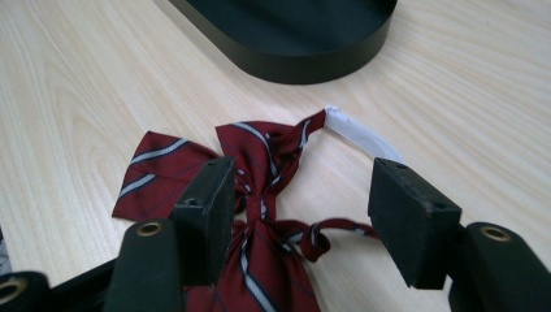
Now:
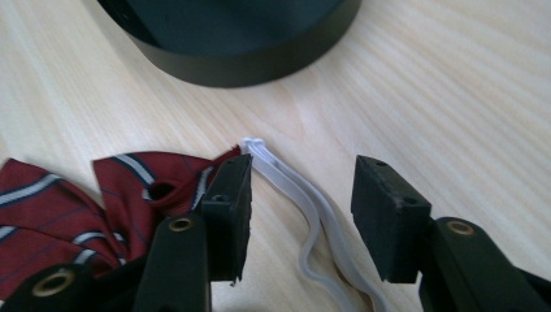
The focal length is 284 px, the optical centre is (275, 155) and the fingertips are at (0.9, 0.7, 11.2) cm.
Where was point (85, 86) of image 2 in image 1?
[195, 87]
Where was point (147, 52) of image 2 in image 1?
[242, 61]
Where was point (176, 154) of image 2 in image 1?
[272, 123]
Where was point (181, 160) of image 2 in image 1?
[277, 126]
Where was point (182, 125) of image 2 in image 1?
[272, 108]
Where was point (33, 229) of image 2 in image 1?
[168, 177]
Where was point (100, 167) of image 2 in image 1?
[222, 130]
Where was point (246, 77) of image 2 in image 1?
[319, 74]
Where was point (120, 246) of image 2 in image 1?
[244, 178]
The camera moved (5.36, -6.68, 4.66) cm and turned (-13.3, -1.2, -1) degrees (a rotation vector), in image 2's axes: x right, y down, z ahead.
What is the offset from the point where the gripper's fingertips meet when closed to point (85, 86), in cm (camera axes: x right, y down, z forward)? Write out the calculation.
Match in image 1: (195, 87)
Lens distortion: small
Corrected for the turn = (195, 87) rotated by (13.3, 1.2, 1) degrees = (196, 11)
Shift in x = 196 − 85 = 111 px
Pixels from centre = 196 − 275 = -79 px
Depth = (focal length × move right − pixels from centre × move ahead) ÷ shift = (284 × 5.36 − (-79) × 4.66) ÷ 111 = (1522.24 − (-368.14)) ÷ 111 = 1890.38 ÷ 111 = 17.0 cm
Right of the camera = (x − centre x) × depth ÷ focal length = (85 − 275) × 17.0 ÷ 284 = -11.4 cm
Down from the camera = (y − centre y) × depth ÷ focal length = (86 − 155) × 17.0 ÷ 284 = -4.1 cm
From the fingertips = (right, down, depth) − fingertips = (-11.4, -4.1, 17.0) − (0.9, 0.7, 11.2) = (-12.3, -4.8, 5.8) cm
Between the fingers? no
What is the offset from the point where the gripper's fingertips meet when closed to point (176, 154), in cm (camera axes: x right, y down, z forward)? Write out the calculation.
Match in image 1: (272, 123)
Lens distortion: small
Corrected for the turn = (272, 123) rotated by (13.3, 1.2, 1) degrees = (279, 53)
Shift in x = 279 − 176 = 103 px
Pixels from centre = 279 − 275 = 4 px
Depth = (focal length × move right − pixels from centre × move ahead) ÷ shift = (284 × 5.36 − 4 × 4.66) ÷ 103 = (1522.24 − 18.64) ÷ 103 = 1503.6 ÷ 103 = 14.6 cm
Right of the camera = (x − centre x) × depth ÷ focal length = (176 − 275) × 14.6 ÷ 284 = -5.1 cm
Down from the camera = (y − centre y) × depth ÷ focal length = (154 − 155) × 14.6 ÷ 284 = -0.1 cm
From the fingertips = (right, down, depth) − fingertips = (-5.1, -0.1, 14.6) − (0.9, 0.7, 11.2) = (-6.0, -0.8, 3.4) cm
Between the fingers? no
